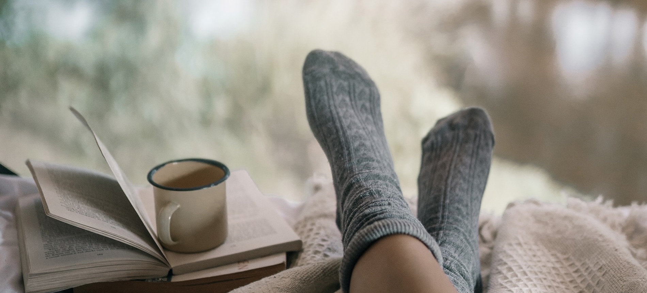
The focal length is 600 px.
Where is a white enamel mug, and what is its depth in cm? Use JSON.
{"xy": [190, 203], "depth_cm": 57.2}
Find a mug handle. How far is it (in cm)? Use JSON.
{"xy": [166, 223], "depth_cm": 56.7}
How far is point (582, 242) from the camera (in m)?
0.628
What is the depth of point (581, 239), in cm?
63.1
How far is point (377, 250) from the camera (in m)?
0.488
